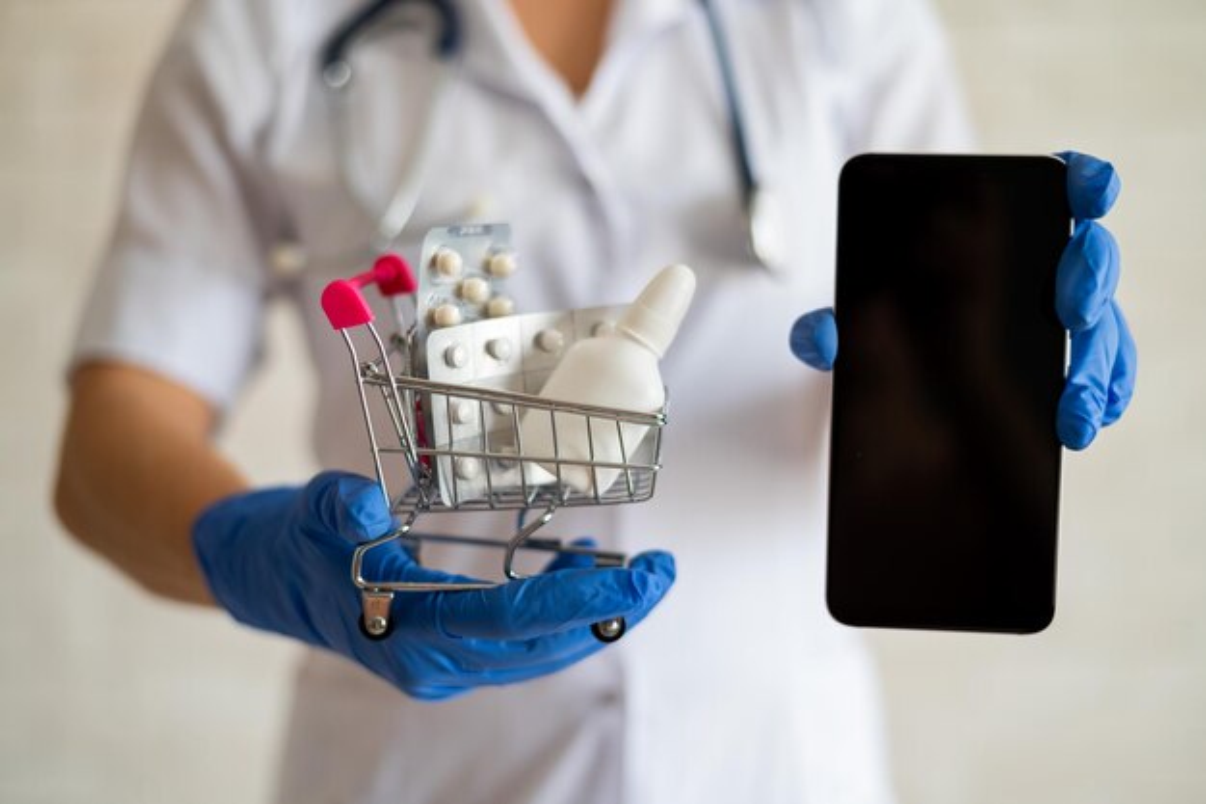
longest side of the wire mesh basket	13 centimeters.
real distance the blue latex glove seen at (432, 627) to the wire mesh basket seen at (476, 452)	7 centimeters.
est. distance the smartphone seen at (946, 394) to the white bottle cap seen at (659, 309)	12 centimeters.
